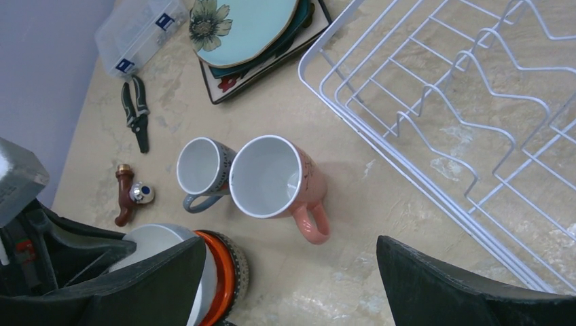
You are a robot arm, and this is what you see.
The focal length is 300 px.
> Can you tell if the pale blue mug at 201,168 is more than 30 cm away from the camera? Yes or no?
Yes
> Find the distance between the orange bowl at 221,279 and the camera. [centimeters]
32 cm
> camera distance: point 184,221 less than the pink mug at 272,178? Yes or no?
No
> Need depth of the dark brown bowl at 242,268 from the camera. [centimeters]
34 cm
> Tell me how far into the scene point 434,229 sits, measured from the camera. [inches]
12 in
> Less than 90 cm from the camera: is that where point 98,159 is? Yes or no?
Yes
